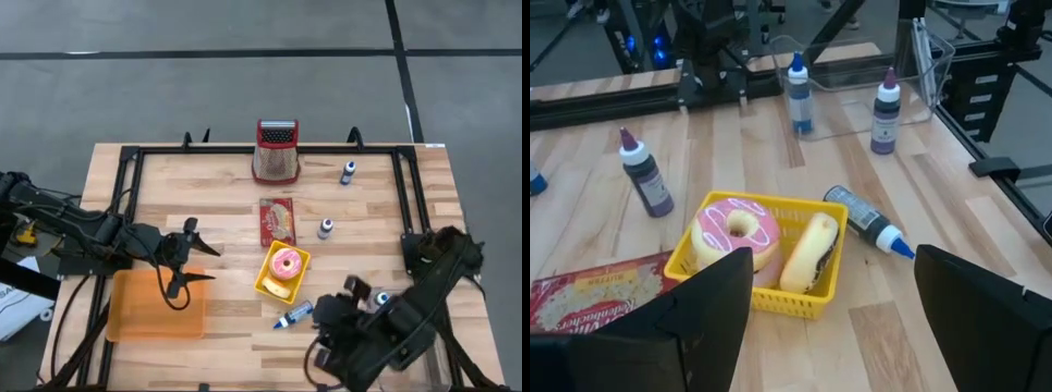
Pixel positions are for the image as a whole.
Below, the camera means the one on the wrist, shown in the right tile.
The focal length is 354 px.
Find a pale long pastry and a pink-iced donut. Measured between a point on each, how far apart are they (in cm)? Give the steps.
Pale long pastry: pixel (812, 253), depth ≈ 29.8 cm
Pink-iced donut: pixel (737, 235), depth ≈ 34.6 cm
Offset in the image plane ≈ 7.3 cm
Depth offset = 34.6 - 29.8 = 4.8 cm
Total distance = sqrt(offset in the image plane^2 + depth offset^2) = sqrt(7.3^2 + 4.8^2) = 8.7 cm
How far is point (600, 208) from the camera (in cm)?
46.6
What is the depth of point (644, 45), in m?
1.832
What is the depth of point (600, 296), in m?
0.352
